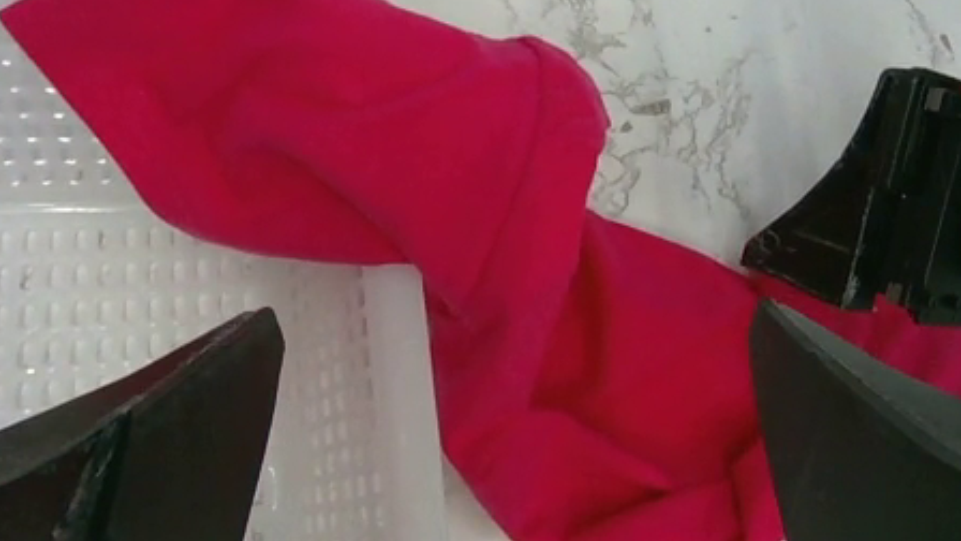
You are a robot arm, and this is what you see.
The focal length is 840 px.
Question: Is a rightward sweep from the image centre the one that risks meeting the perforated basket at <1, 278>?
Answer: no

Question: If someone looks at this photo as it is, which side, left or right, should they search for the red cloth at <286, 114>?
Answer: left

